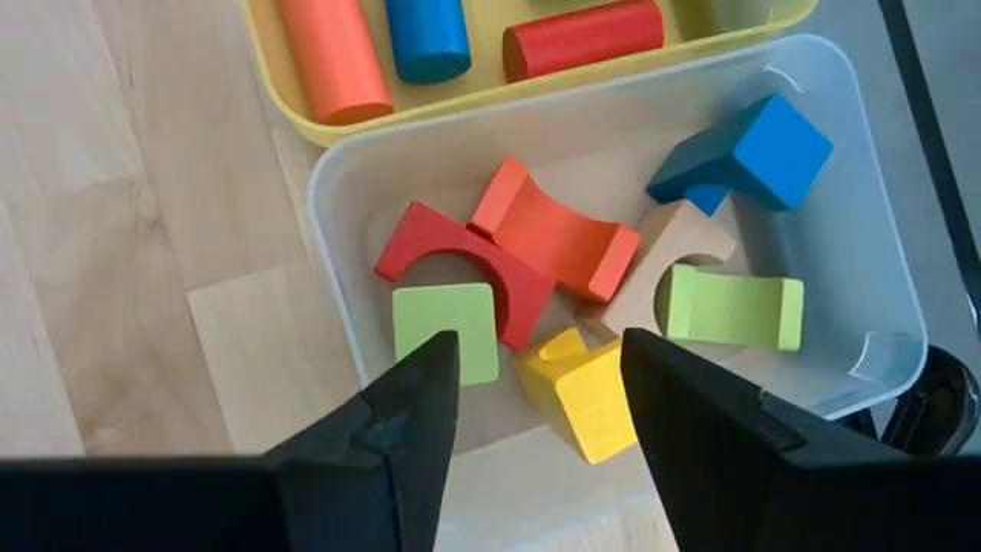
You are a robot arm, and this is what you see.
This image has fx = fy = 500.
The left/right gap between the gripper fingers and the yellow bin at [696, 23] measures 0.08 meters right.
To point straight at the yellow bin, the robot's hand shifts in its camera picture up.
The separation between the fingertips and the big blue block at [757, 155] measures 0.12 meters.
